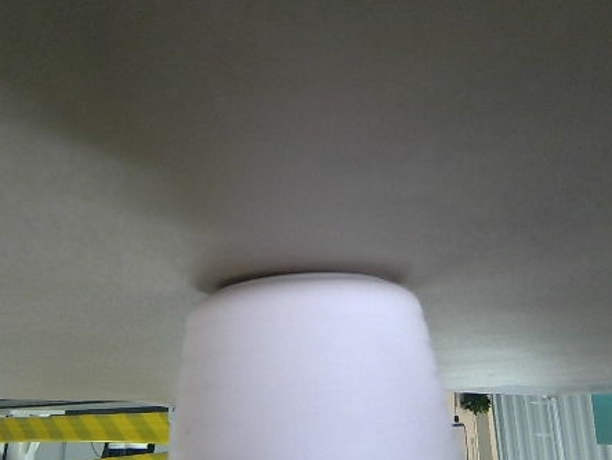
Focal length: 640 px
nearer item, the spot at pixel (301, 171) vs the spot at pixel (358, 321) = The spot at pixel (301, 171).
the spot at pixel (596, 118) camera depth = 2.9 inches.
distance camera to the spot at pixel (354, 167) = 3.3 inches.
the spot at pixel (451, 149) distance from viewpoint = 3.1 inches.
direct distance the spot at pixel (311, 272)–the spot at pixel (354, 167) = 2.5 inches.
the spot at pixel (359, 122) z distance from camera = 2.8 inches.
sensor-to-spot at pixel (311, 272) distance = 5.7 inches.
